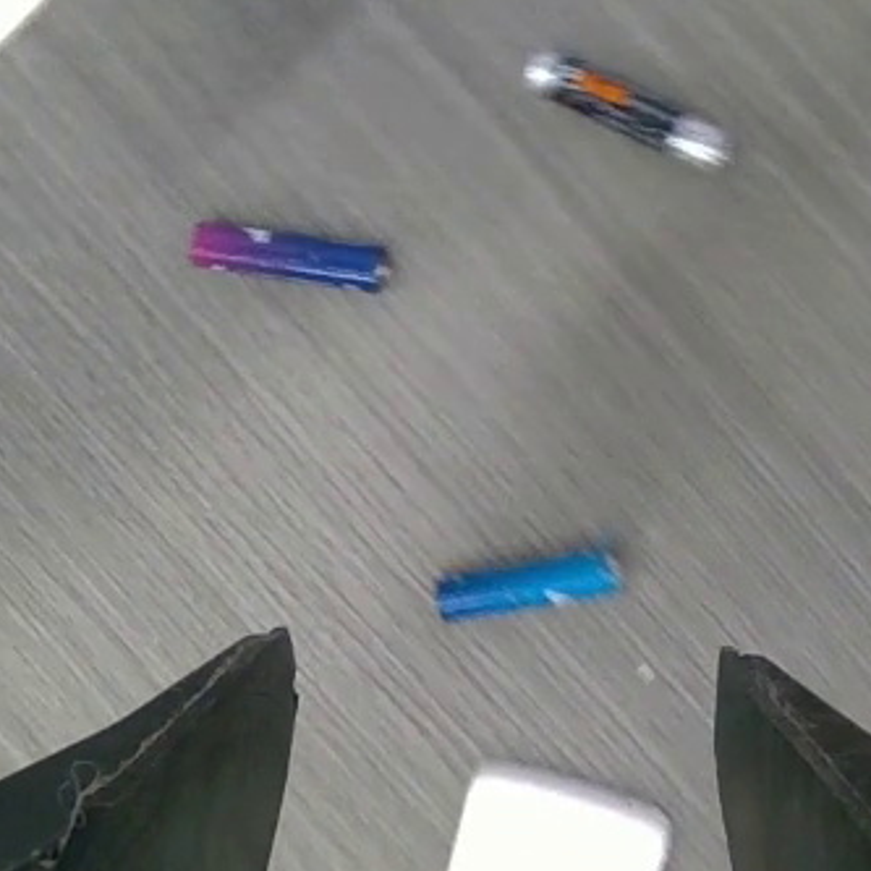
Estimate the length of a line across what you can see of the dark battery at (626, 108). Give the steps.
Real size: about 4.6 cm
Edges: (527, 63), (729, 156)
Size in pixels = sqrt((729 - 527)^2 + (156 - 63)^2) = 222 px
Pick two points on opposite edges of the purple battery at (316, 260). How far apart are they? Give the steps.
Real size: about 4.5 cm
Edges: (191, 241), (388, 271)
Size in pixels = sqrt((388 - 191)^2 + (271 - 241)^2) = 199 px
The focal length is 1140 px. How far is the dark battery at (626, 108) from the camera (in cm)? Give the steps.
Depth = focal length * real size / size in pixels = 1140 * 4.6 / 222 = 23.6 cm
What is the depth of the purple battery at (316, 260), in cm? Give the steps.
Depth = focal length * real size / size in pixels = 1140 * 4.5 / 199 = 25.8 cm
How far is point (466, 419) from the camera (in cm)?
25.8
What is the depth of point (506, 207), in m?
0.247
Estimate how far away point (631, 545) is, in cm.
26.0
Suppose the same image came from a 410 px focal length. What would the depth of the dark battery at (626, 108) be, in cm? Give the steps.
Depth = focal length * real size / size in pixels = 410 * 4.6 / 222 = 8.5 cm
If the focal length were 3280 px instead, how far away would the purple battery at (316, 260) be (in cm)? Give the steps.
Depth = focal length * real size / size in pixels = 3280 * 4.5 / 199 = 74.2 cm
